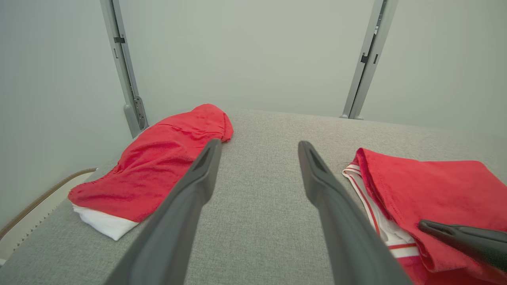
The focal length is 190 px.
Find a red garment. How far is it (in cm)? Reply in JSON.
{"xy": [127, 194], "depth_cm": 23.3}
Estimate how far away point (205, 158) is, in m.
0.09
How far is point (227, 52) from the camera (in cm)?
78.7
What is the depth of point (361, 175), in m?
0.29
